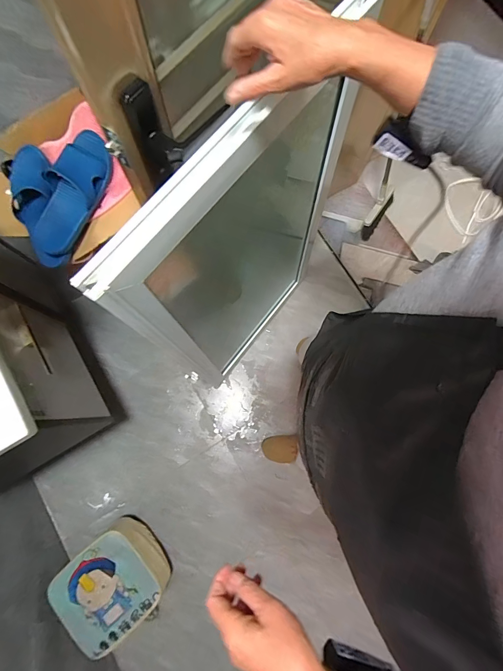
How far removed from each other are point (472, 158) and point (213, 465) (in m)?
1.239

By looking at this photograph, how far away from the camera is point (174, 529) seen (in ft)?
4.138

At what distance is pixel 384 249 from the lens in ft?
5.102

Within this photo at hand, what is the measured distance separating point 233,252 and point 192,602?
1.351 meters

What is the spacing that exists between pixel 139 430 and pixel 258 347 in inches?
22.77

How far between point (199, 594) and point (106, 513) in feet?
1.455

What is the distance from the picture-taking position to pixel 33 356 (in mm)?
763

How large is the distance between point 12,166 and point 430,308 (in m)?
0.919

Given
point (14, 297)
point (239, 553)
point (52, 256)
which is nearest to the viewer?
point (52, 256)

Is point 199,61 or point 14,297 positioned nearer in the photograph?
point 199,61

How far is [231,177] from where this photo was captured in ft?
1.589

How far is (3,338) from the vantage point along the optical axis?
687 mm

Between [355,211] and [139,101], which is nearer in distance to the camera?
[139,101]

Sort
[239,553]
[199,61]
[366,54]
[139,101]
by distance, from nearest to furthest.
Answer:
[366,54]
[139,101]
[199,61]
[239,553]

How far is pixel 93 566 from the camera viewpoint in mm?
1034

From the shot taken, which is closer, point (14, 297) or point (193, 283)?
point (14, 297)

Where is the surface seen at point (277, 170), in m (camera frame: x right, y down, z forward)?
(0.124, -0.777, 1.604)

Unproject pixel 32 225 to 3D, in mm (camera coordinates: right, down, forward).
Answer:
(-484, -242, 752)

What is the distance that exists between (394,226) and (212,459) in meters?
1.302

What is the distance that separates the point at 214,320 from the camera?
146.8 centimetres

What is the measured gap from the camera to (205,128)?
0.405 metres

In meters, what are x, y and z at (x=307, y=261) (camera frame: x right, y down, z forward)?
(0.250, -0.329, 1.503)

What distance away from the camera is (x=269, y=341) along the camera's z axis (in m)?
1.422
